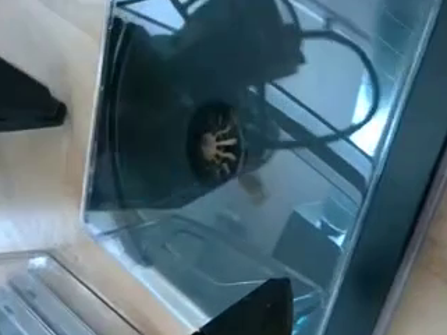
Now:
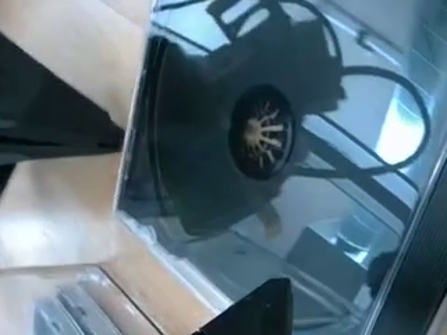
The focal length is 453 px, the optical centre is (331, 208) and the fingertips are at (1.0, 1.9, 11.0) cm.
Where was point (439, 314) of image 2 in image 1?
[390, 299]
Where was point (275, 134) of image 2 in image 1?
[228, 148]
